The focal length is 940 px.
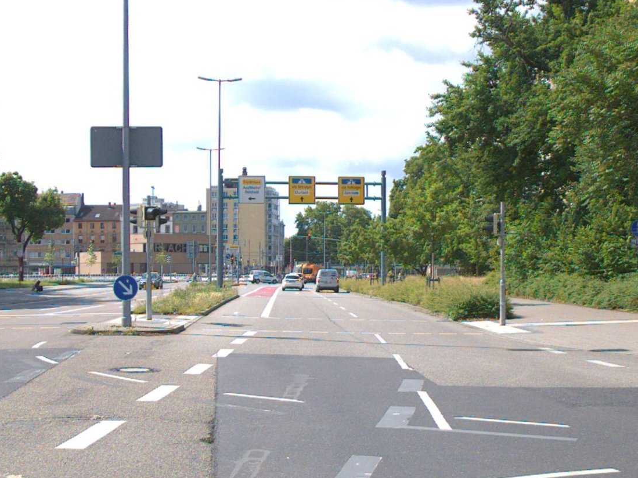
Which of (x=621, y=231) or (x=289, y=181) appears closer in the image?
(x=621, y=231)

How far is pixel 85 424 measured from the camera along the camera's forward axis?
8996mm

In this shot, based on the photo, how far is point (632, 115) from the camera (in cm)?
3395

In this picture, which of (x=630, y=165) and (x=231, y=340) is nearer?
(x=231, y=340)

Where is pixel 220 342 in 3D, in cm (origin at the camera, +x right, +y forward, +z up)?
(-203, 1928, -204)

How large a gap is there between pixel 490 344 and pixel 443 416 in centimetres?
1088

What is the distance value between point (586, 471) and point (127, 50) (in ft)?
59.8

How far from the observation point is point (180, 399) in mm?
10752

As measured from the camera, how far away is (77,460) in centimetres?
734

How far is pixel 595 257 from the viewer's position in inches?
1518

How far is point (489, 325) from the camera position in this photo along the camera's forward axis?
26188 mm

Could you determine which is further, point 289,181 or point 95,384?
point 289,181

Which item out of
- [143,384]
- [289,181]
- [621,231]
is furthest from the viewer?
[289,181]

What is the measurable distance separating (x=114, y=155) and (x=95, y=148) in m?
0.48

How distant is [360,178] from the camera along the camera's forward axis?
61.8 m

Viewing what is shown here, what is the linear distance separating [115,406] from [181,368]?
158 inches

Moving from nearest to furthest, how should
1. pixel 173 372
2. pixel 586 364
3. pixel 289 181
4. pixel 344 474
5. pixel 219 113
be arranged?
pixel 344 474
pixel 173 372
pixel 586 364
pixel 219 113
pixel 289 181

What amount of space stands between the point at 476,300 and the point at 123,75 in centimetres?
1402

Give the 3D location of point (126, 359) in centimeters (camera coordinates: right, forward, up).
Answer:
(-317, 1535, -189)

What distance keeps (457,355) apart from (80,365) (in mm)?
6942

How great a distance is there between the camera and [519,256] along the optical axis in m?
49.3

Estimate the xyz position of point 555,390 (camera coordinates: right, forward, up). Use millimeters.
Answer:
(3099, 12251, -1887)

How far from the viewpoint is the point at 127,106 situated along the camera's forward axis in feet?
75.1
